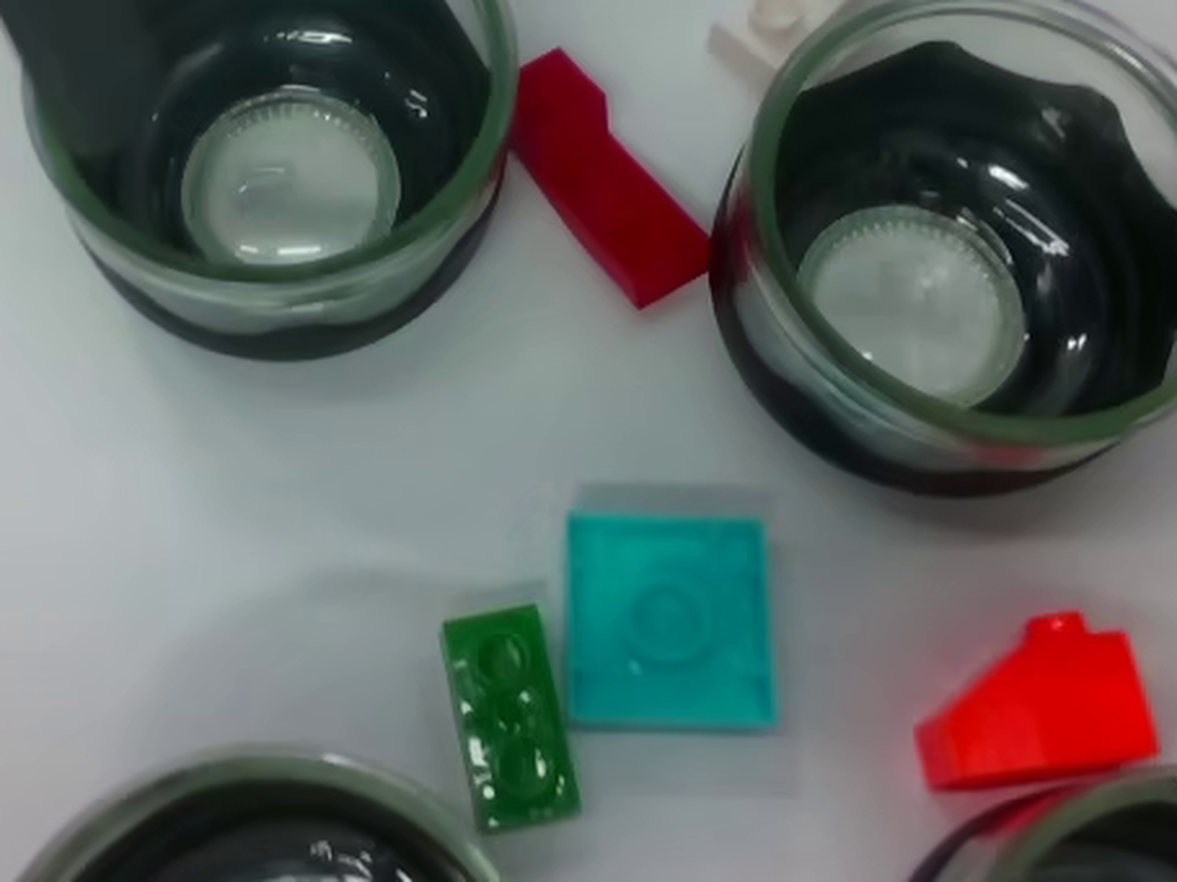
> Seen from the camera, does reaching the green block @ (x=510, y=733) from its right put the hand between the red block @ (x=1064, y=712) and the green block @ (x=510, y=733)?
Yes.
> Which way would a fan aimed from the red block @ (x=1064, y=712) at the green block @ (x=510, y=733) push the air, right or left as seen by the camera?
Left.
